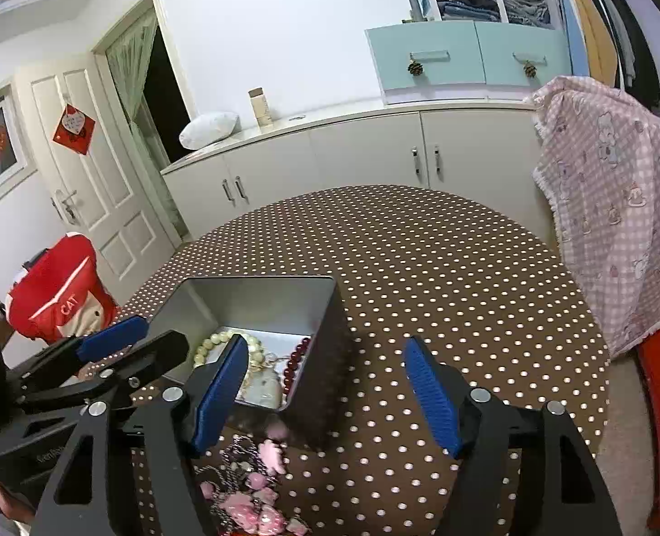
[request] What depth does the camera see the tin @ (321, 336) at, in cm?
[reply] about 14.5 centimeters
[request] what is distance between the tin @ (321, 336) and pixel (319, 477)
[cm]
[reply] about 9.0 centimeters
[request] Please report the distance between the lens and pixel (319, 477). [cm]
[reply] about 13.4 centimeters
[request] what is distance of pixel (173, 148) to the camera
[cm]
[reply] about 206.0 centimeters
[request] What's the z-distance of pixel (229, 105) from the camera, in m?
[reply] about 1.294 meters
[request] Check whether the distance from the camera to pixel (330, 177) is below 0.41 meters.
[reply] no
